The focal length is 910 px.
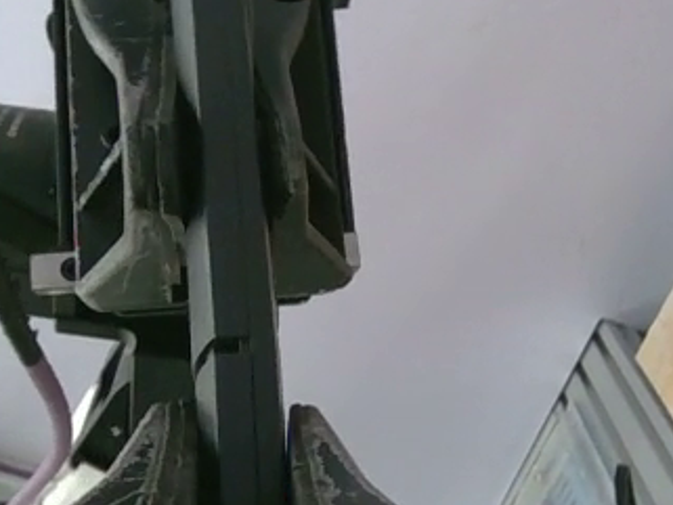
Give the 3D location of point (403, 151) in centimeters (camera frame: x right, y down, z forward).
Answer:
(4.6, -7.1, 66.0)

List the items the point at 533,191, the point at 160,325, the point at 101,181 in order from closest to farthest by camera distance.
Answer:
the point at 101,181
the point at 160,325
the point at 533,191

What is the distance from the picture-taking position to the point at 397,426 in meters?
0.757

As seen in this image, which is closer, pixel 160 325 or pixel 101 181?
pixel 101 181

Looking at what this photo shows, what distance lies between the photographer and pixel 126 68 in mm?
171

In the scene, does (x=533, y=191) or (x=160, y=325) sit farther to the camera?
(x=533, y=191)

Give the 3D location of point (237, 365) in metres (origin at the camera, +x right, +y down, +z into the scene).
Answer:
(-0.014, 0.016, 0.124)

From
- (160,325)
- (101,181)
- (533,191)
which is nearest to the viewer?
(101,181)

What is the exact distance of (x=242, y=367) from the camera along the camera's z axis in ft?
0.406

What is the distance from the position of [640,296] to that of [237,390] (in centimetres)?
63.9

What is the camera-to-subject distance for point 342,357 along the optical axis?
728mm

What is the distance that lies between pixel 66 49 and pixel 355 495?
0.160 m

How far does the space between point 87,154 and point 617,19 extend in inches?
19.73

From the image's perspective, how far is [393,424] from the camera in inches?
29.76

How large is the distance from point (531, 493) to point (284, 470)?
664 mm

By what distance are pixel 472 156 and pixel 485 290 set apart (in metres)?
0.109

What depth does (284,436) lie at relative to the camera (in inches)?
4.80

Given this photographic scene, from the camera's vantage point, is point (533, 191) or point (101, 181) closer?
point (101, 181)

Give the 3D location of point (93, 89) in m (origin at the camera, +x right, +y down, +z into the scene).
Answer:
(-0.057, -0.038, 0.211)

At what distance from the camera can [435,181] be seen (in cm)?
67.0

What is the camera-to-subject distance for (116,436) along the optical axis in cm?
33.0

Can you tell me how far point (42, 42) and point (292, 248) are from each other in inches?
19.77

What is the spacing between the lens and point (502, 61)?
63.5cm
